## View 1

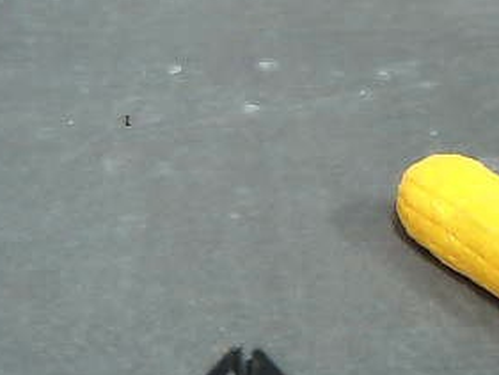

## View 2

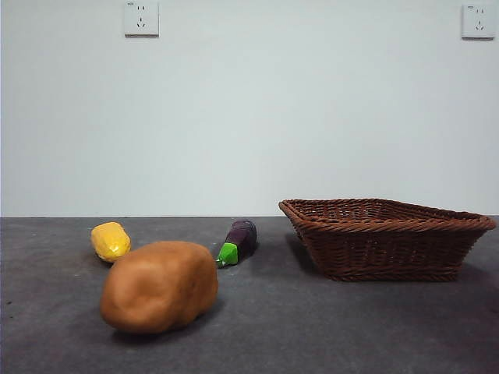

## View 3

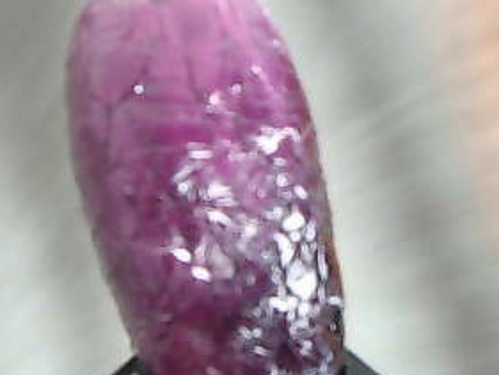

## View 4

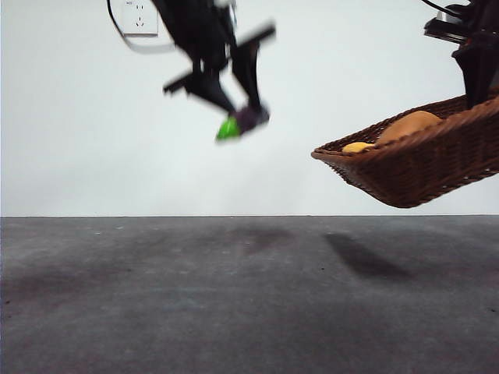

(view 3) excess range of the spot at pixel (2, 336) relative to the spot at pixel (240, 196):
19 cm
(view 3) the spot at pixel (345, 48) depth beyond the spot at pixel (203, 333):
23 cm
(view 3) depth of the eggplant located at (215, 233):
10 cm
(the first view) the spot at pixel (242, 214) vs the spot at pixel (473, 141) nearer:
the spot at pixel (242, 214)
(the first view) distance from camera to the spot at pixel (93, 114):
50 cm
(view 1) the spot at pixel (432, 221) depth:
35 cm
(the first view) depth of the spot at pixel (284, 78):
55 cm
